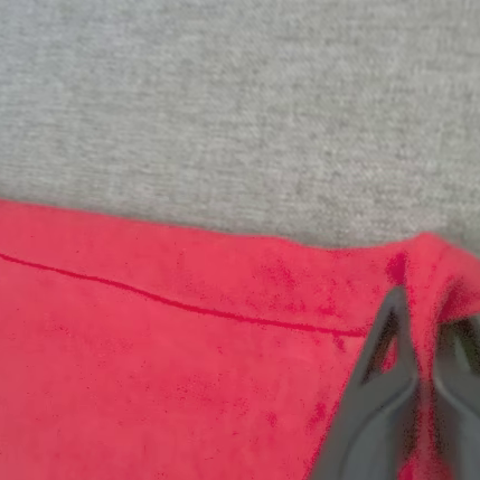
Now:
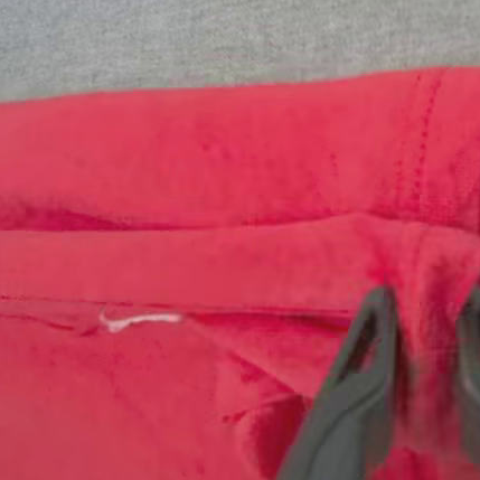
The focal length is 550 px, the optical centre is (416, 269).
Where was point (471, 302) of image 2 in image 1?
moved
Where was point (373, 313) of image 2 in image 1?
on the gripper
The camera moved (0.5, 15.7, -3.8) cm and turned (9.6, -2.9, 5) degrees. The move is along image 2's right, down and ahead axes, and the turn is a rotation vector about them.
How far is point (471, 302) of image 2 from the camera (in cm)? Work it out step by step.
Same point in image 1: it moved, so can't triangulate
Depth by eye ~ 9.3 cm
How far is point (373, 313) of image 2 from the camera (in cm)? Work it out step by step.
Same point in image 1: it moves with the camera, so can't triangulate
Depth by eye ~ 9.2 cm
